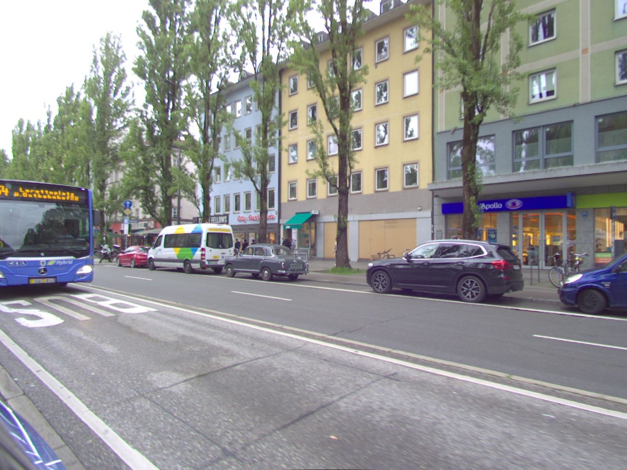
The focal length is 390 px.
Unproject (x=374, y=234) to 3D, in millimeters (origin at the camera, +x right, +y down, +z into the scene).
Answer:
(4084, -72, 26078)

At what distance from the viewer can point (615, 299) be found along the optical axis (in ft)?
27.0

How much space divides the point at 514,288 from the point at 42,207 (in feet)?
41.6

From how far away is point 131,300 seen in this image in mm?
9534

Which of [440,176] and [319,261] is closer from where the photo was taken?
[440,176]

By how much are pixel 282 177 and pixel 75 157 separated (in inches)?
1220

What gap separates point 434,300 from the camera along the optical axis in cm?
1067

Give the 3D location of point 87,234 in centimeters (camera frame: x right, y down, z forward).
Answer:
(-648, -2, 1156)

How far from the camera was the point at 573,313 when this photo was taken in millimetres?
8362

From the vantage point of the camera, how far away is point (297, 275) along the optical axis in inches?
642

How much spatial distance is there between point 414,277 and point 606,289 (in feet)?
15.1

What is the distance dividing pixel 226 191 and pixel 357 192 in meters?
16.4

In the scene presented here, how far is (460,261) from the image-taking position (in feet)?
34.4

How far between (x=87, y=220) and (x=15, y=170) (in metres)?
78.7

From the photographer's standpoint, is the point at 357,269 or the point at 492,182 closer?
the point at 492,182

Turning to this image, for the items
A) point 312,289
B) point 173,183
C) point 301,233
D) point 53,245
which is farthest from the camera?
point 173,183

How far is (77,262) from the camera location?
37.0ft

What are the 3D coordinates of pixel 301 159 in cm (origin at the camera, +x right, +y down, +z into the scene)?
(-96, -588, 3143)

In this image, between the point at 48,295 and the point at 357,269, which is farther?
the point at 357,269

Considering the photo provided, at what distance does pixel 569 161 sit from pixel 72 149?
52.1 m

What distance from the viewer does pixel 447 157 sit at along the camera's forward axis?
2244 cm

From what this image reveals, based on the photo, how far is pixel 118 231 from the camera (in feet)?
193

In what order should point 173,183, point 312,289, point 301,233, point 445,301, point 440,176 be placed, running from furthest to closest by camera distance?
point 173,183 > point 301,233 > point 440,176 > point 312,289 > point 445,301
